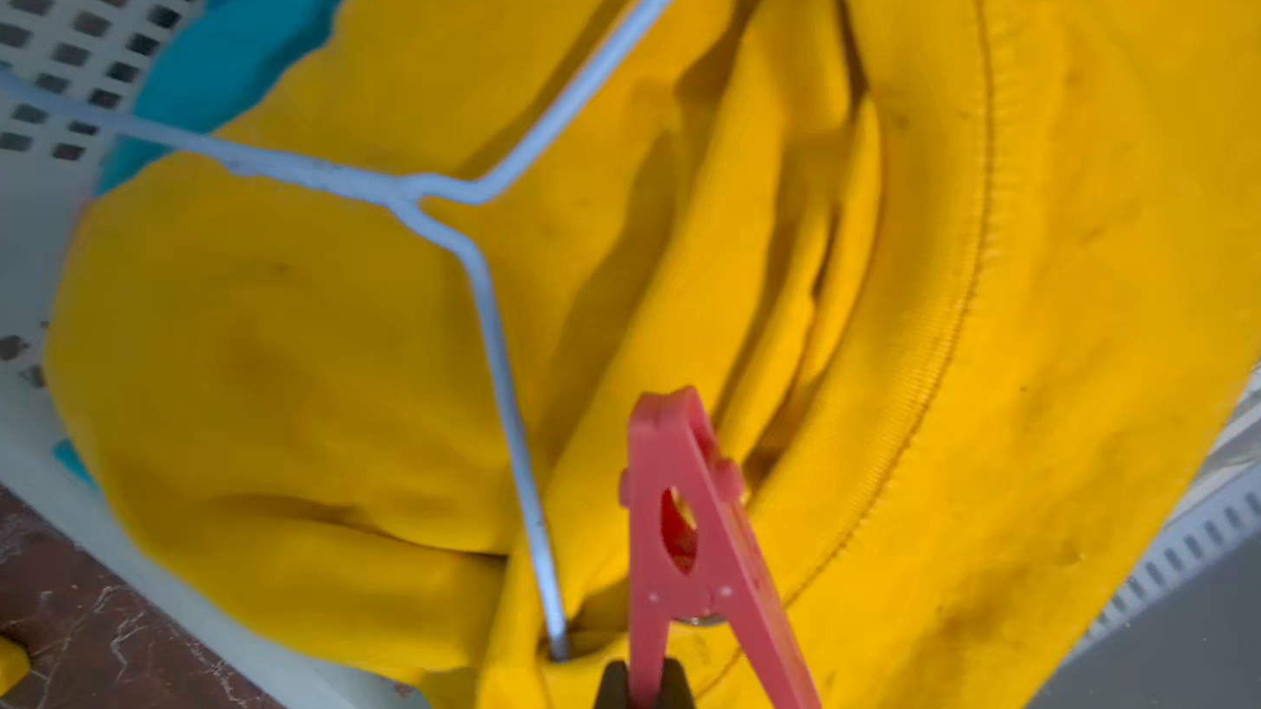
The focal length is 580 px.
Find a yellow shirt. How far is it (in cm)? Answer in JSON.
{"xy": [934, 199], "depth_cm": 10.7}
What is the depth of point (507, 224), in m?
0.13
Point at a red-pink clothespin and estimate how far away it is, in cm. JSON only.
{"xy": [698, 562], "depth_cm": 7.8}
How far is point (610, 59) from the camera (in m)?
0.11
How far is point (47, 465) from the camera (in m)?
0.16
